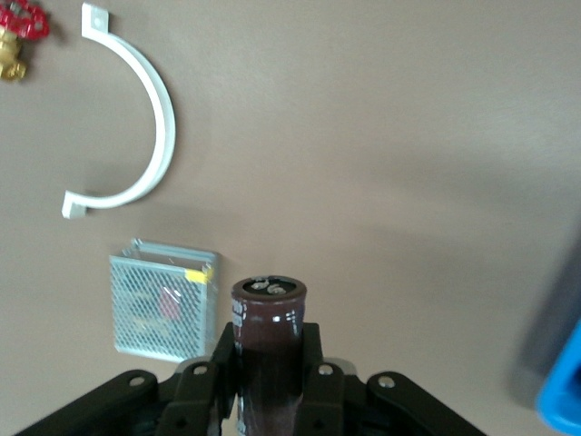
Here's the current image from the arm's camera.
Find which of the dark brown capacitor at x=269, y=341 and the surface at x=309, y=152 lies farther from the camera.

The surface at x=309, y=152.

What depth would a depth sensor at the camera report for the surface at x=199, y=248?

37.0 cm.

Guess how far the surface at x=556, y=282 is from the lens.

33.1 cm.

Checking: how far is the surface at x=122, y=70 from my camera right now?

32.9 cm.

